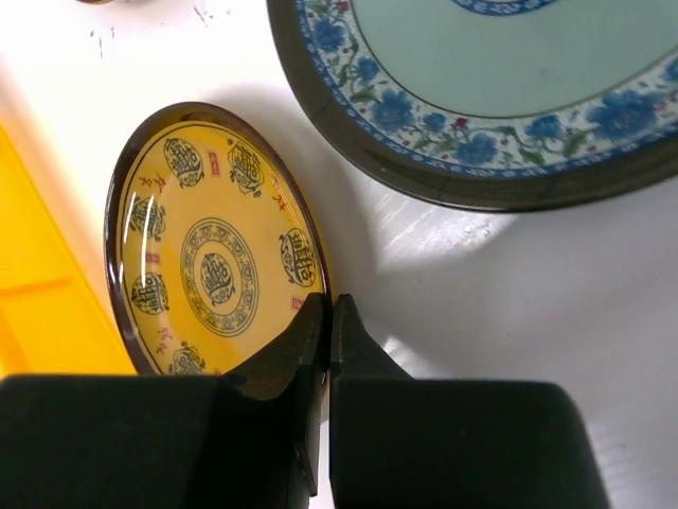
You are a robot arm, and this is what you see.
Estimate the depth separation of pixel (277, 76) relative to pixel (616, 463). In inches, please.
1.8
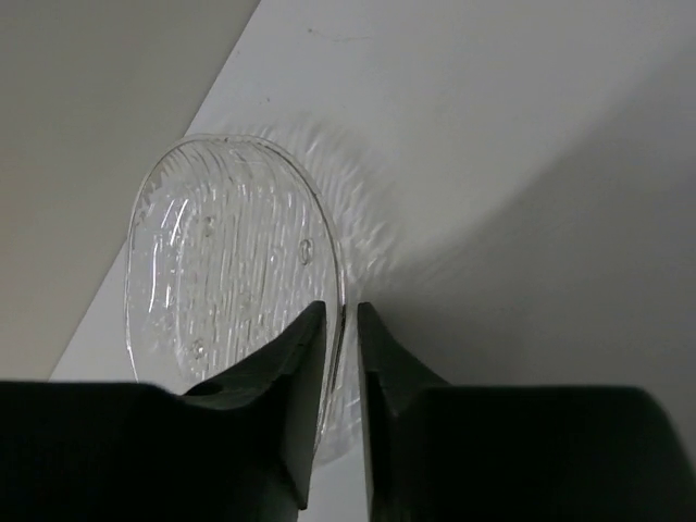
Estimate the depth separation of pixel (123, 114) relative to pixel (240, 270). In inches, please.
1.7
